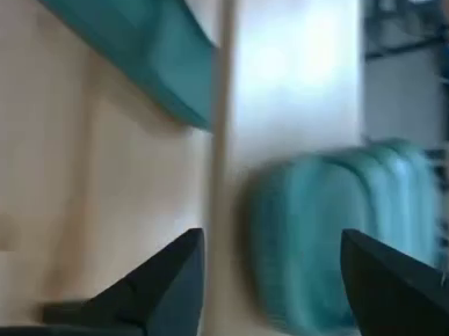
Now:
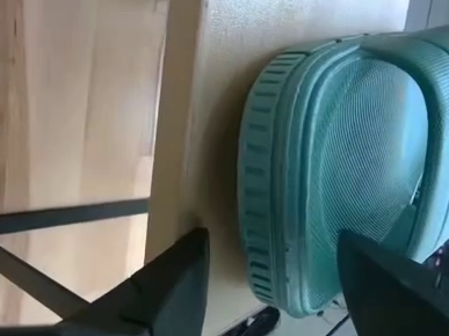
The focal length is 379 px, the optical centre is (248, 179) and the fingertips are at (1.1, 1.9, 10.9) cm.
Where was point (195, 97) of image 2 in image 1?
[224, 188]
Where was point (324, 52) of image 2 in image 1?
[301, 162]
